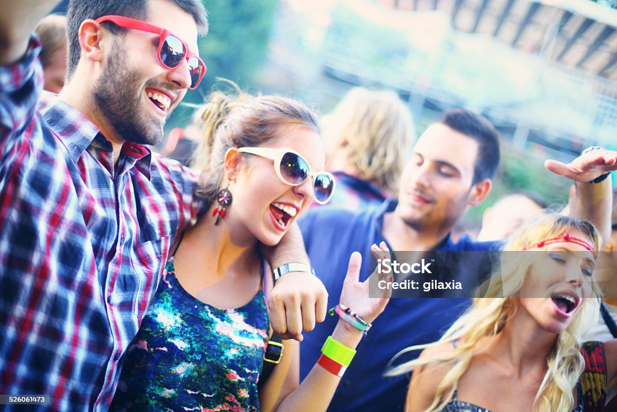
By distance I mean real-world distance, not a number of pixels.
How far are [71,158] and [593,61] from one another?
2.20m

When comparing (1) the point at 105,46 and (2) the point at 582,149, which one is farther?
(2) the point at 582,149

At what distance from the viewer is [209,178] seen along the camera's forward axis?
191 cm

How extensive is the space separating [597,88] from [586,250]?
761 mm

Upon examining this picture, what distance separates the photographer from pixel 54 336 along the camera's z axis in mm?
1298

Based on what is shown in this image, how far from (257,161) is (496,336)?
1.26 meters

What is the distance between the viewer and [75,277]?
52.5 inches

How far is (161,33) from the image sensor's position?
1.53 metres

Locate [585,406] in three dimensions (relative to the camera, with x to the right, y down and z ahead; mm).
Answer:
(1146, 828, 1947)

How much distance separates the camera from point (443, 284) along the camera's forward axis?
2031mm

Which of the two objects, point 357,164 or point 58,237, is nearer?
point 58,237

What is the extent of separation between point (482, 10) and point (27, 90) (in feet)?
6.11

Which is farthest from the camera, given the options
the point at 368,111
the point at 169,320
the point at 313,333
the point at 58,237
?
the point at 368,111

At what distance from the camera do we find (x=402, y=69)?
7.14 feet

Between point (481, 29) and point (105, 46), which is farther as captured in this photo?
point (481, 29)

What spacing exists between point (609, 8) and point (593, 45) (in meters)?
0.17

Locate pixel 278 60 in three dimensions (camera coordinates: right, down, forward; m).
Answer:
(-0.14, -0.68, 2.20)

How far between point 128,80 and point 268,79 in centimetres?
80

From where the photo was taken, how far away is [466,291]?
204cm

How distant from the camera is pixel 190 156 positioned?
2182mm

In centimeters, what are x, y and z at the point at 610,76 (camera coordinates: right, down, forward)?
(138, -59, 215)

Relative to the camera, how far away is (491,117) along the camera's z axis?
215 cm

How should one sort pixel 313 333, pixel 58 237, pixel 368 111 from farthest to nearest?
pixel 368 111 > pixel 313 333 > pixel 58 237
